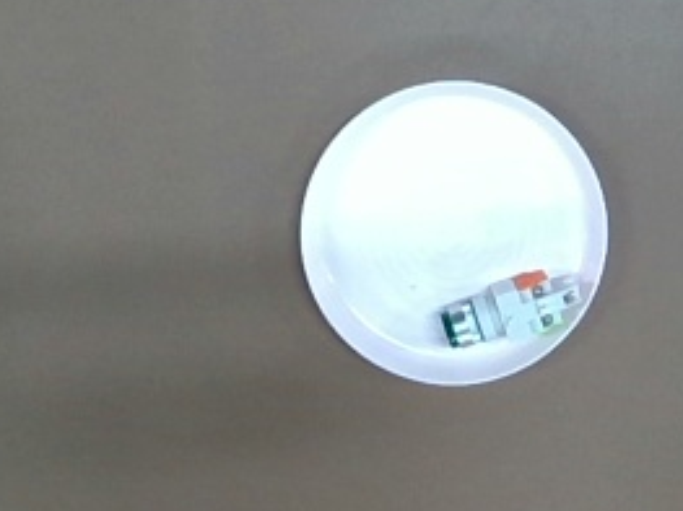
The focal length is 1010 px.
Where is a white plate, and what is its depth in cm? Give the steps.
Location: (450, 190)
Edge pixels: (302, 233), (606, 233)
Apparent span = 606 - 302 = 304 px
Physical span ≈ 18.5 cm
Distance from the camera = focal length * physical span / apparent span = 1010 * 18.5 / 304 = 61.5 cm
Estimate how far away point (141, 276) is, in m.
0.628
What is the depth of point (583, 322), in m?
0.629
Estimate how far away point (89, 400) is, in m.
0.637
